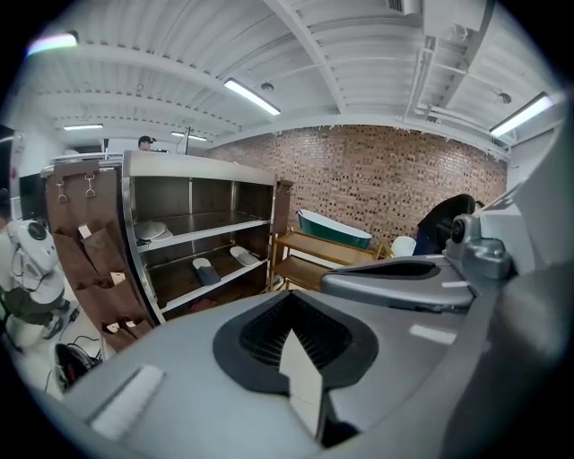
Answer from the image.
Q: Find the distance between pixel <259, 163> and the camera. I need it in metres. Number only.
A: 3.40
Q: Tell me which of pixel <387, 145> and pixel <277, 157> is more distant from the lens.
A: pixel <277, 157>
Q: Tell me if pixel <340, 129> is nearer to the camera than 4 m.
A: yes
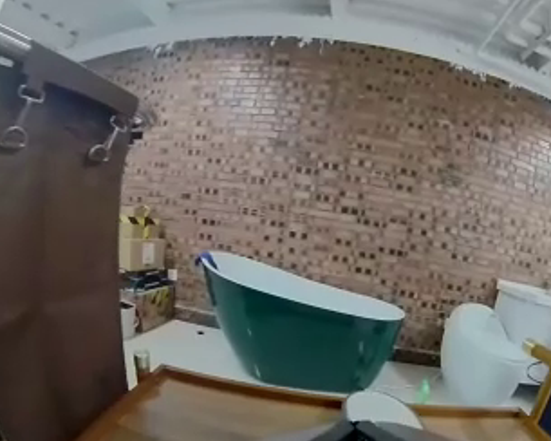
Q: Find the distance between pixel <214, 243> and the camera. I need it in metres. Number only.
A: 2.25
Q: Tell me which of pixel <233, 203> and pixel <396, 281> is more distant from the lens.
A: pixel <233, 203>
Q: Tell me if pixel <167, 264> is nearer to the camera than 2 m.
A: no
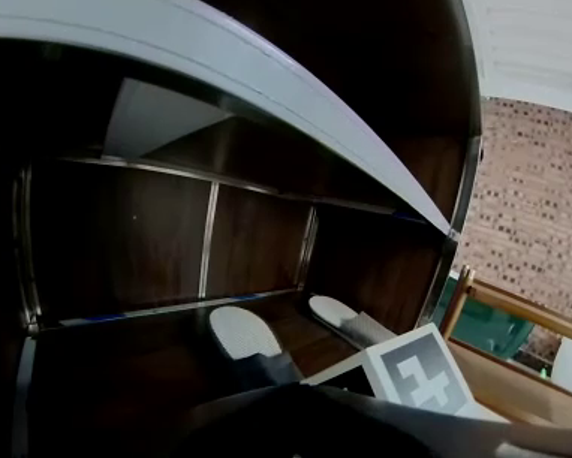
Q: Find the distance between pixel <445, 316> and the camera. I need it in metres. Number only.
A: 0.43
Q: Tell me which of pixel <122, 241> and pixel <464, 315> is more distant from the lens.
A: pixel <464, 315>
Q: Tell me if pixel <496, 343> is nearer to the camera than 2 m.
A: yes
